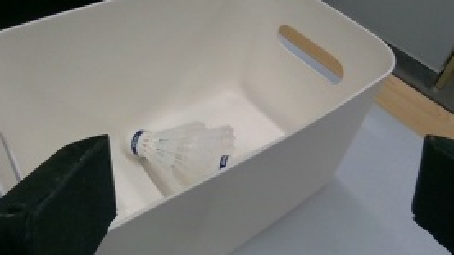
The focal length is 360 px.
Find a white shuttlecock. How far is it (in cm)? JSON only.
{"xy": [187, 149], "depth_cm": 32.0}
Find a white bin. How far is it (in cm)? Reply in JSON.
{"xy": [167, 56], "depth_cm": 34.3}
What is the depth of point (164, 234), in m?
0.187
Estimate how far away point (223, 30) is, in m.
0.360
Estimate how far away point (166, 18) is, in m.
0.314
